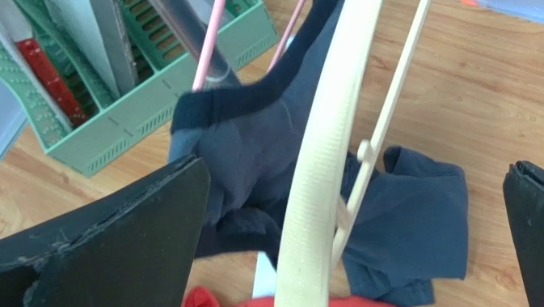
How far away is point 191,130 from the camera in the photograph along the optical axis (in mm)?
222

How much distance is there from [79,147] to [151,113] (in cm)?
9.5

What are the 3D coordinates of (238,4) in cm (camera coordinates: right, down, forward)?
(-4.5, -21.2, 74.2)

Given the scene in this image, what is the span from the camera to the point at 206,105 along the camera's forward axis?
22.4cm

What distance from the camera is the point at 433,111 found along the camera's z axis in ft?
2.125

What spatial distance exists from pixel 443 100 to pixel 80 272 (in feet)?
2.033

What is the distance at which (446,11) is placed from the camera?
697 millimetres

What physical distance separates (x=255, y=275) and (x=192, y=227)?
49.2 centimetres

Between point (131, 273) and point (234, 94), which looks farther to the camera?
point (234, 94)

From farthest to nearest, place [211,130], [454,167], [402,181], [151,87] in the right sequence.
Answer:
[151,87]
[454,167]
[402,181]
[211,130]

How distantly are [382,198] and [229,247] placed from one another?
231mm

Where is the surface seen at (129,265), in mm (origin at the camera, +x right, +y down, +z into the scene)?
(-26, 21, 107)

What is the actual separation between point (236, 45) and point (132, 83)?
0.461 feet

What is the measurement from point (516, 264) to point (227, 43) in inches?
17.71

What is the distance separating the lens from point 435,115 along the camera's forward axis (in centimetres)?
64.5

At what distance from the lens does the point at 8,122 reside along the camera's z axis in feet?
2.904

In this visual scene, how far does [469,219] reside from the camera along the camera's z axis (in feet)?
1.926

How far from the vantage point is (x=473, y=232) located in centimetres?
58.1

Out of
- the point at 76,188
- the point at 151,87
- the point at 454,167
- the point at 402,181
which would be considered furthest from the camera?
the point at 76,188

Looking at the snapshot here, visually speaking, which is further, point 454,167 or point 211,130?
point 454,167

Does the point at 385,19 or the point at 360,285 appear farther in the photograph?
the point at 385,19

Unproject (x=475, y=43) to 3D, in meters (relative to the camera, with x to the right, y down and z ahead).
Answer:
(0.276, -0.148, 0.666)

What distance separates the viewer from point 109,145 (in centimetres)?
72.9
